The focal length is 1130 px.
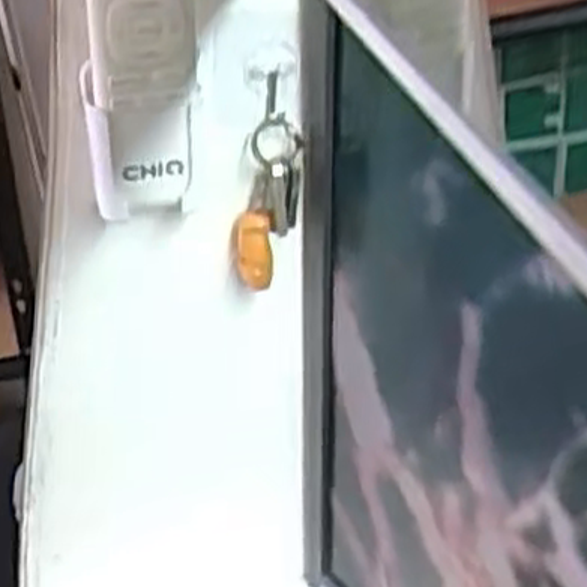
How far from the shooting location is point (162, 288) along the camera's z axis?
600mm

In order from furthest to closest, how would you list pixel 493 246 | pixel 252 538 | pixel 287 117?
pixel 252 538, pixel 287 117, pixel 493 246

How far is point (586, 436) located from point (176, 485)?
11.49 inches

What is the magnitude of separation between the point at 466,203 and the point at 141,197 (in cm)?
15.9

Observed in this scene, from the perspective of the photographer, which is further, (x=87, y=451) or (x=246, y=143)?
(x=87, y=451)

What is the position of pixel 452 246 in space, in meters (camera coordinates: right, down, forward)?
(0.071, -0.021, 0.512)

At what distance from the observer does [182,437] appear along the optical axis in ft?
2.207

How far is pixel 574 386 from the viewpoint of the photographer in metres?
0.484

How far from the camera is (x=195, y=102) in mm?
523

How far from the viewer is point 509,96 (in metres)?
1.540

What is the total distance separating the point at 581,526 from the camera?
50.5 cm

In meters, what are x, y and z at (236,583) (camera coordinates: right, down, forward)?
(-0.037, 0.189, 0.730)

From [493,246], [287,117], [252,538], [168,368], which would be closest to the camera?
[493,246]

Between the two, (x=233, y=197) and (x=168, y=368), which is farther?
(x=168, y=368)

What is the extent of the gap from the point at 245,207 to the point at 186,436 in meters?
0.166

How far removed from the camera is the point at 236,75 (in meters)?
0.547

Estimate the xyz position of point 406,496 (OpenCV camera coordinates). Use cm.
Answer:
(6.1, 11.0, 61.4)

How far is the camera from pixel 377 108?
0.556 meters

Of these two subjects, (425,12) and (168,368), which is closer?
(425,12)

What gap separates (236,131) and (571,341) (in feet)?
0.625

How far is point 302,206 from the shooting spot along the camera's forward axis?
0.586 metres

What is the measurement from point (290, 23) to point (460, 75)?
0.086 meters

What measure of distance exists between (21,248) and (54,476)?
86.5 cm
